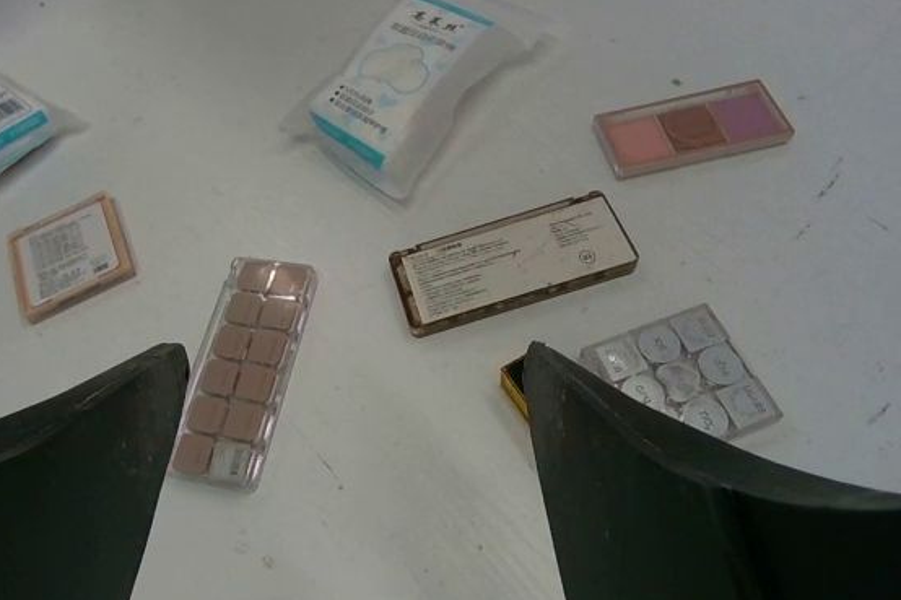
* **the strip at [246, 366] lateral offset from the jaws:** left 67mm
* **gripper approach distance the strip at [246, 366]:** 103mm
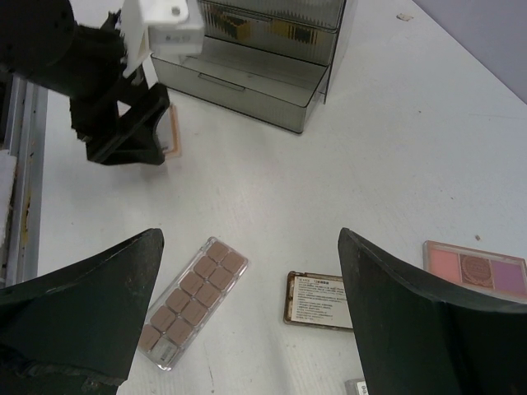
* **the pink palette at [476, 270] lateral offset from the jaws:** right 233mm
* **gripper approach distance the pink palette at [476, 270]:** 79mm
